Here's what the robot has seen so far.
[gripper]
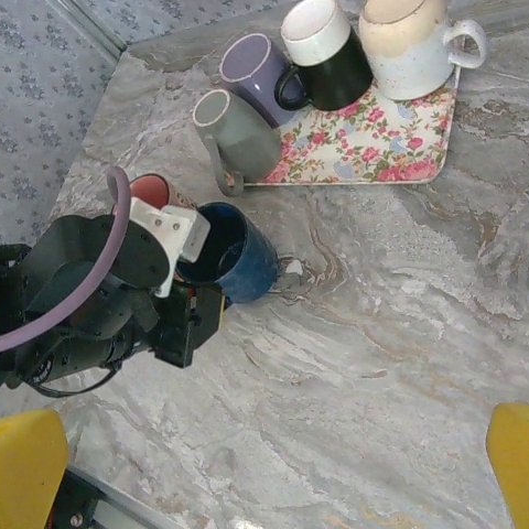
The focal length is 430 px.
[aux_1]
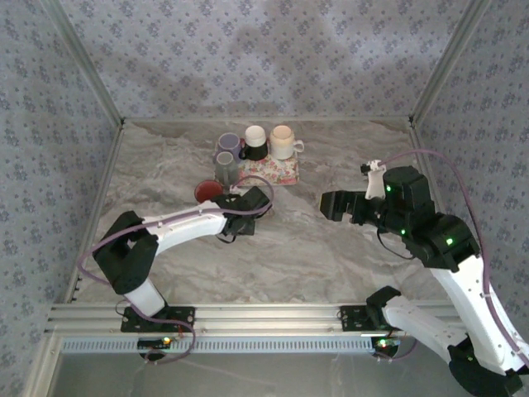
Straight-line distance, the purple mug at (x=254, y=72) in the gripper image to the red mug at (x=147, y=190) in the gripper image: 19 centimetres.
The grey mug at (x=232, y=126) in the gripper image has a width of 8 centimetres.
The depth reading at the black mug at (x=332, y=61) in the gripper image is 48 centimetres.
